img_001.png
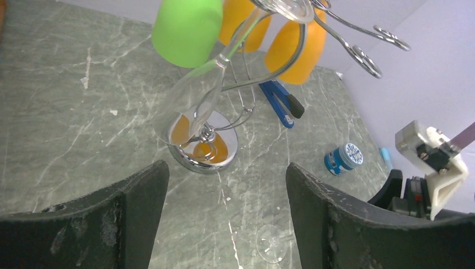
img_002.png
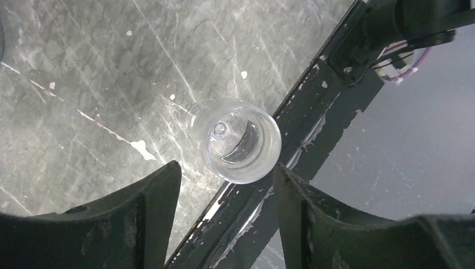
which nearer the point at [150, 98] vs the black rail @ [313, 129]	The point at [150, 98]
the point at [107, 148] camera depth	12 inches
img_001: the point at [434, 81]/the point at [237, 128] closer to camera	The point at [237, 128]
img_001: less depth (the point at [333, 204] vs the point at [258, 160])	The point at [333, 204]
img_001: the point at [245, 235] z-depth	17 inches
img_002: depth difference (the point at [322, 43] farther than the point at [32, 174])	3 inches
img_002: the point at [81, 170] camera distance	12 inches
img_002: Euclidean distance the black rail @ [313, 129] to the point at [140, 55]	11 inches
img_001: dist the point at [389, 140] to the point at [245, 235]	26 inches
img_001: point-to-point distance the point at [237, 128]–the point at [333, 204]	18 inches
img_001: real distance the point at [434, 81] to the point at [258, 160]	24 inches
